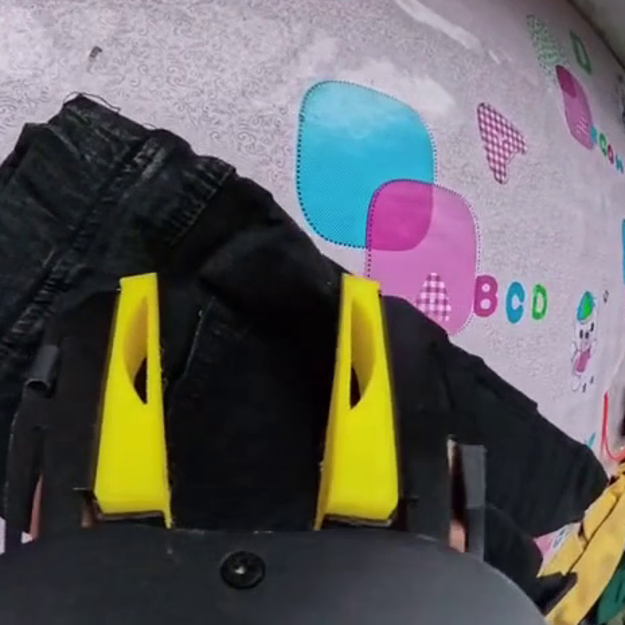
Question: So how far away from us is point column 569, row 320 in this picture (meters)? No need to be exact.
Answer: About 0.53 m.

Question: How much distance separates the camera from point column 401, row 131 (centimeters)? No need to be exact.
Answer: About 33 cm.

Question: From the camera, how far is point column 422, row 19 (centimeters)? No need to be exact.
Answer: About 34 cm.

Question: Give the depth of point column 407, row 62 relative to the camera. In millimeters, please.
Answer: About 329 mm.

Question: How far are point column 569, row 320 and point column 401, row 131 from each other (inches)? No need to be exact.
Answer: About 16 in.

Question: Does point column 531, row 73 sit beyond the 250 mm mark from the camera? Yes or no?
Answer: Yes.

